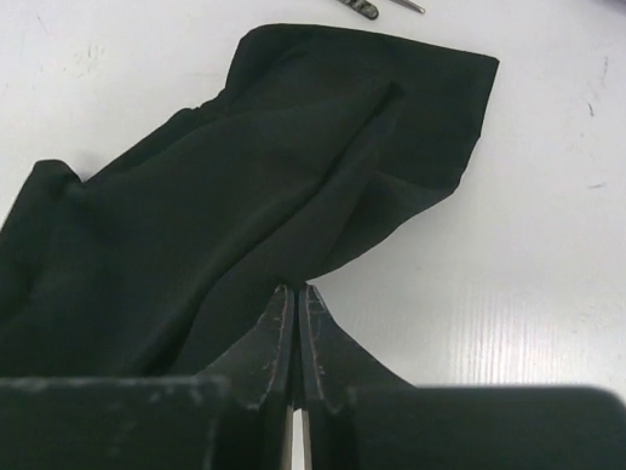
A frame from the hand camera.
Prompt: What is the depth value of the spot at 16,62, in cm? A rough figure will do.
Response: ~59 cm

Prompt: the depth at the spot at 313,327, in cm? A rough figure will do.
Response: ~10 cm

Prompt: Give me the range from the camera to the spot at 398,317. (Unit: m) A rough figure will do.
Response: ~0.42 m

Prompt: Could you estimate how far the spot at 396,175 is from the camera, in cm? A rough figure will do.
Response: ~43 cm

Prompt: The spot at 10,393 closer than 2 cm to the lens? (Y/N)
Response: N

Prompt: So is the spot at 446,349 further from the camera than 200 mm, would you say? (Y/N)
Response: Y

